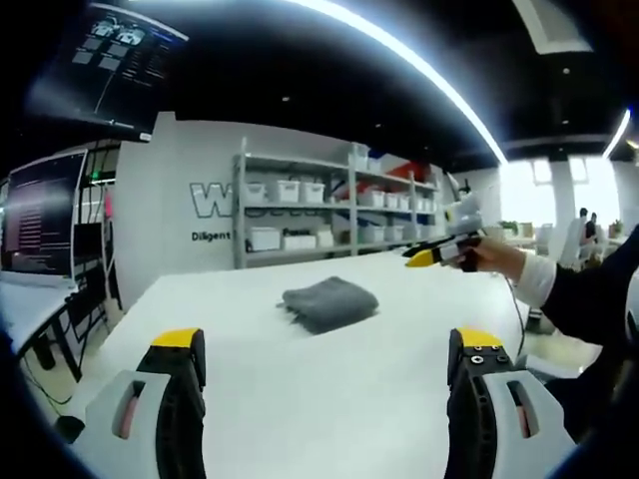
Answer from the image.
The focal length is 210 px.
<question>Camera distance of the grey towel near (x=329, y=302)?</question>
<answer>0.45 meters</answer>
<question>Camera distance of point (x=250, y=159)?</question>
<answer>2.21 meters</answer>
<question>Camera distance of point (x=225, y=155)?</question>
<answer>2.54 meters</answer>
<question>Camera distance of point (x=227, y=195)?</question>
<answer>2.58 meters</answer>
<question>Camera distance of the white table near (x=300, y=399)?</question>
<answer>0.21 meters</answer>
